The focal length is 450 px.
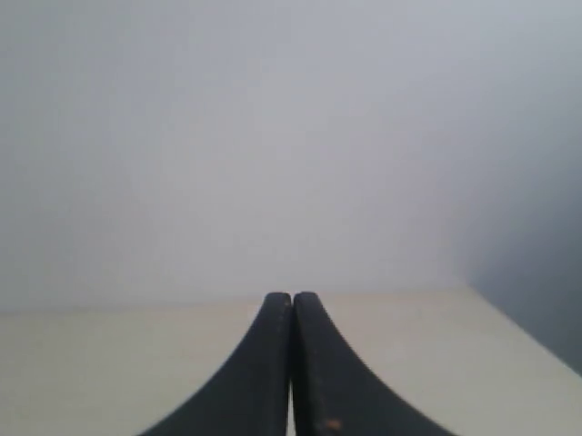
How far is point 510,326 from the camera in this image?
65.0cm

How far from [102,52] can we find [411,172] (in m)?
0.470

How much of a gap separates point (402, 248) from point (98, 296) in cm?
48.5

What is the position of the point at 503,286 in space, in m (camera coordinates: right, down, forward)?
(0.373, 0.152, 0.789)

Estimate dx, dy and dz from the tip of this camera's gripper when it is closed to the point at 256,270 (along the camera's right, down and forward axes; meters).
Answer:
(-0.054, 0.079, 0.595)

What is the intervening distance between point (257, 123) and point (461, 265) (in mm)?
421

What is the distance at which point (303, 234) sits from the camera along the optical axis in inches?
27.88

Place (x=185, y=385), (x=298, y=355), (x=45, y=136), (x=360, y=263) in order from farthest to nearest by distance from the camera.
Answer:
(x=360, y=263), (x=45, y=136), (x=185, y=385), (x=298, y=355)

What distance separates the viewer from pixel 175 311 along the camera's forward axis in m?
0.680

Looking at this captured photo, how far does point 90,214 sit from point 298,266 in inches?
12.72

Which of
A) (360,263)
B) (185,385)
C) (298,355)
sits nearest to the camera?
(298,355)

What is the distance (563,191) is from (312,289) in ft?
1.448

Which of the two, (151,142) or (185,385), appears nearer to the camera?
(185,385)

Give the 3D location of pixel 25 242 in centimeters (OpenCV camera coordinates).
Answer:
(-38.2, 6.1, 65.5)

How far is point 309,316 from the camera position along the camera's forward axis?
3.96 inches

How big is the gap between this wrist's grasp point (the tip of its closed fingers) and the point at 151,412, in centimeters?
42.1

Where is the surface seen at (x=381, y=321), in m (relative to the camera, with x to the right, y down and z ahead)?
(0.132, 0.175, 0.647)

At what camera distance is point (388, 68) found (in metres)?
0.632

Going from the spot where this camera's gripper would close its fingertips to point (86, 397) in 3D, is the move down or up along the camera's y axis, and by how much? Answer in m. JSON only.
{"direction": "down", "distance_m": 0.180}

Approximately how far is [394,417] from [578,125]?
78.1cm

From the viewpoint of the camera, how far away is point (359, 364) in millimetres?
82

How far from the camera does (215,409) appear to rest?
67mm

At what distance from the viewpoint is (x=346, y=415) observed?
0.066 meters

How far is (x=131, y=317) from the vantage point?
0.658 metres

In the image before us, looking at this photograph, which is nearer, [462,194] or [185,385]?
[185,385]

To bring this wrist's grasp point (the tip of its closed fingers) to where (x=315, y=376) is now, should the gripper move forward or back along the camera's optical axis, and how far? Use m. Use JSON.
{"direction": "back", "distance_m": 0.042}
